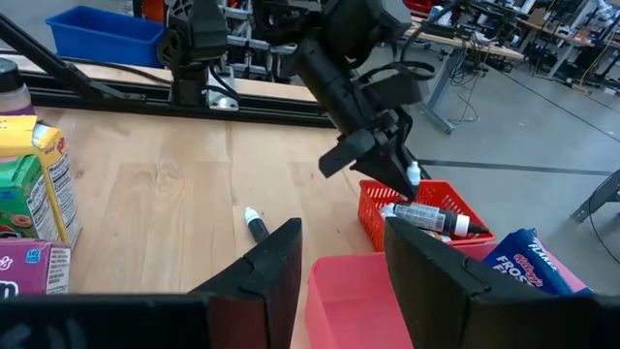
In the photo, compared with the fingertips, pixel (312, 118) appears higher.
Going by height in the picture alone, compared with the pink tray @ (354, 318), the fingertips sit higher.
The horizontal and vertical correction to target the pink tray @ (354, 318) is 1 inch right and 8 inches down.
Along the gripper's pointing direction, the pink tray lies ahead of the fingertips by 6 inches.
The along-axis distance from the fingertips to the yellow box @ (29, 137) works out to 5 inches.
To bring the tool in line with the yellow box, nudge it left.
